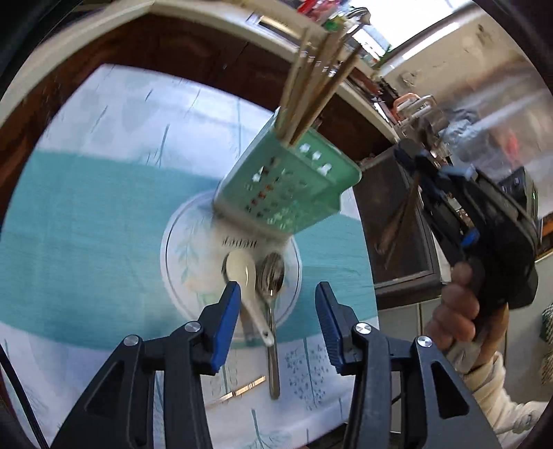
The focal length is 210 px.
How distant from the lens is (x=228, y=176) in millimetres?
259

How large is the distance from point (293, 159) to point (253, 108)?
302 mm

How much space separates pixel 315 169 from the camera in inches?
7.35

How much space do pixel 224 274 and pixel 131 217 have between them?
0.425ft

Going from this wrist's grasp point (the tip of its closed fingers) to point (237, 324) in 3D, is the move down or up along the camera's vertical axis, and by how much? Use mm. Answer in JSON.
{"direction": "down", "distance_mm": 70}

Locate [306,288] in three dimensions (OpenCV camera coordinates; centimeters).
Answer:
(4.7, 8.0, 31.1)

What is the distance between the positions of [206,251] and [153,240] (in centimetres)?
6.5

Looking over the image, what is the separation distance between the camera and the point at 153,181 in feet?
0.75

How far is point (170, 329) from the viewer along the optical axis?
187 millimetres

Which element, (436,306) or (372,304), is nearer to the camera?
(372,304)

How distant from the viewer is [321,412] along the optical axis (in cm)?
24.1

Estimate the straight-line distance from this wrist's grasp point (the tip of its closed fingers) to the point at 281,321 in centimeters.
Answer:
15.8

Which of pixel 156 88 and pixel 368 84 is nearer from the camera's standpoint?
pixel 156 88

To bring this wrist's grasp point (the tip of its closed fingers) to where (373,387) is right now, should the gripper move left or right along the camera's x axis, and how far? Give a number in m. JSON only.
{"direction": "right", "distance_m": 0.030}

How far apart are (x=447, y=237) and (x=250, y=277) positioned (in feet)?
0.76

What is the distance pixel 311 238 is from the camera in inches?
13.95

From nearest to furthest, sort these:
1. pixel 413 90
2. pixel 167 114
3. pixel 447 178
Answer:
pixel 447 178, pixel 167 114, pixel 413 90

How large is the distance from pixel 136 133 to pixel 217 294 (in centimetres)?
24.8

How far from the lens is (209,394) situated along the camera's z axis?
17.9 cm

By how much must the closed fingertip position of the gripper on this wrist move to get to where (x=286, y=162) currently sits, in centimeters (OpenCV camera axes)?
(1.0, -10.1, 5.7)

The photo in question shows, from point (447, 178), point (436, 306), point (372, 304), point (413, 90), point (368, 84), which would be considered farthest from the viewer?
point (413, 90)

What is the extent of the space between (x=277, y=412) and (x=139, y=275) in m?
0.24

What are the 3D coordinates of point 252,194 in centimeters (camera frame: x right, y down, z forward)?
(-2.5, -4.6, 23.5)

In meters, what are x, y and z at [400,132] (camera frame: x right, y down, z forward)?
(0.606, -0.498, 0.819)

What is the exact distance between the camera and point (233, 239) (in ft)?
0.88

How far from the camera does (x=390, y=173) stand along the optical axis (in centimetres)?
78.0
